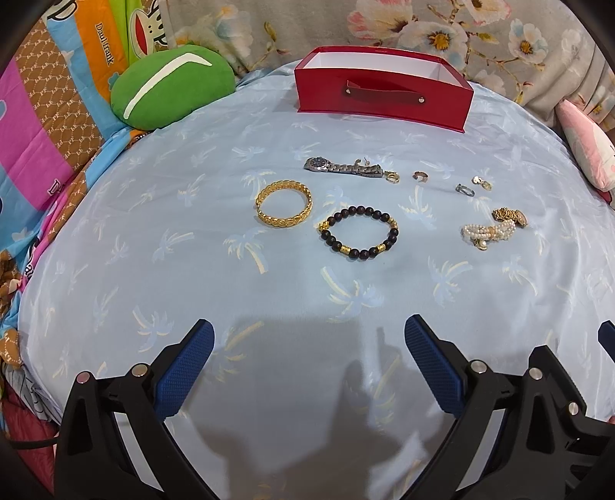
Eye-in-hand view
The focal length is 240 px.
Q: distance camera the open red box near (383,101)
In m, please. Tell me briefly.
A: About 0.33 metres from the camera.
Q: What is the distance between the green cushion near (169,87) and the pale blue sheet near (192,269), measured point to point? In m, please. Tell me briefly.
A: roughly 0.53 metres
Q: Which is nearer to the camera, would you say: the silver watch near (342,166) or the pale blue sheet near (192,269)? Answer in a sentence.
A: The pale blue sheet is closer to the camera.
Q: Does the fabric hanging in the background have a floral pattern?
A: Yes, it does.
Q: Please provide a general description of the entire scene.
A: Several pieces of jewellery, including bracelets, rings and a watch, are spread out on a pale blue patterned sheet. A red box with a white interior stands behind them, with cushions and colourful fabrics around the edges. Black gripper parts with blue pads are visible in the foreground.
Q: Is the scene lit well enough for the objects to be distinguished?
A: The scene is bright enough for the objects to be distinguished clearly, although a soft shadow falls across the foreground.
